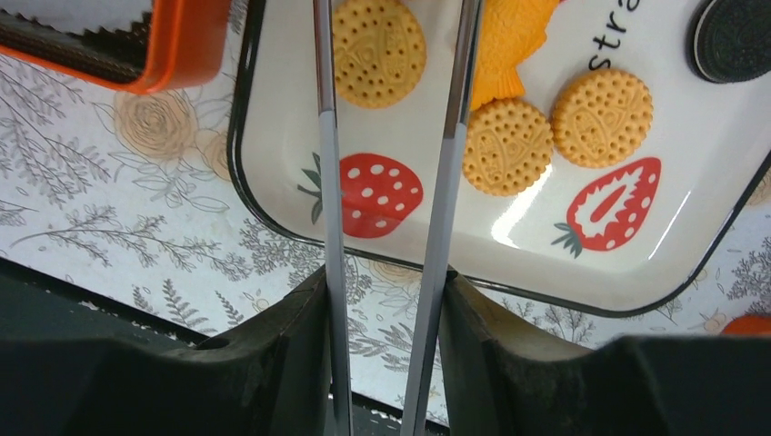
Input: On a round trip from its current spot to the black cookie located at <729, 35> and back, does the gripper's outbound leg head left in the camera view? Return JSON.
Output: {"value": "no"}
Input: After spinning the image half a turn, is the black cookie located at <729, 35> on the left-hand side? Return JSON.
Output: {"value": "yes"}
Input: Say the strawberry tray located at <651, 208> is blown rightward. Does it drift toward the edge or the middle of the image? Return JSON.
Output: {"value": "the edge"}
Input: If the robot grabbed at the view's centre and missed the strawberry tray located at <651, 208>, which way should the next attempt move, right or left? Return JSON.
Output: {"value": "right"}
